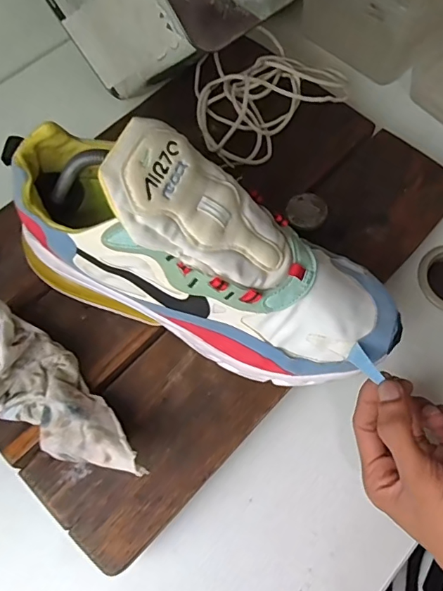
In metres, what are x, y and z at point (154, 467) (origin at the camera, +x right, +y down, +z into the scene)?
(-0.045, 0.117, 0.326)

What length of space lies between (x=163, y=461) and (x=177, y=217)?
177 millimetres

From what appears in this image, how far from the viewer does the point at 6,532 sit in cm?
36.4

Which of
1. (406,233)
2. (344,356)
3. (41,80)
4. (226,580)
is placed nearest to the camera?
(344,356)

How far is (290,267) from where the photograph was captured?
0.284m

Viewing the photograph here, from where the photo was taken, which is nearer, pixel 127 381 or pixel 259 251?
pixel 259 251

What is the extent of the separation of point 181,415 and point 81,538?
99 mm

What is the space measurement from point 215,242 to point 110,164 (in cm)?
6.8

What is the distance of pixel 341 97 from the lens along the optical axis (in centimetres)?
43.8

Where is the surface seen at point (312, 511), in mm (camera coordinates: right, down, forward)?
(70, 164, 356)

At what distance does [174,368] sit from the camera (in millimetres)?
353

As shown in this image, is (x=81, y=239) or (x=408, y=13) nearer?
(x=81, y=239)

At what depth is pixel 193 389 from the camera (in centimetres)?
34.5

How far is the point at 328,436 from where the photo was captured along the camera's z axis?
1.222ft

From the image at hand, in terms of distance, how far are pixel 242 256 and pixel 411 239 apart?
0.623 ft

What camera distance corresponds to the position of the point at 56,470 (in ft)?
1.094

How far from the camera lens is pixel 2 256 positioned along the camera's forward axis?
394mm

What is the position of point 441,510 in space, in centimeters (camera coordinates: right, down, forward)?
(12.3, 12.0, 25.6)

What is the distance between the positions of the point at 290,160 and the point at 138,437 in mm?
264

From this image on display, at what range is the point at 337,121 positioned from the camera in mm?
425

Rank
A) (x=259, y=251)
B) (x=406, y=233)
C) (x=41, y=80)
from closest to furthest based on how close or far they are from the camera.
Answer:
(x=259, y=251) < (x=406, y=233) < (x=41, y=80)

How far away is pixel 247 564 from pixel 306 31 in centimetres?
52.6

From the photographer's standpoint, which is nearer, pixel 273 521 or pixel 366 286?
pixel 366 286
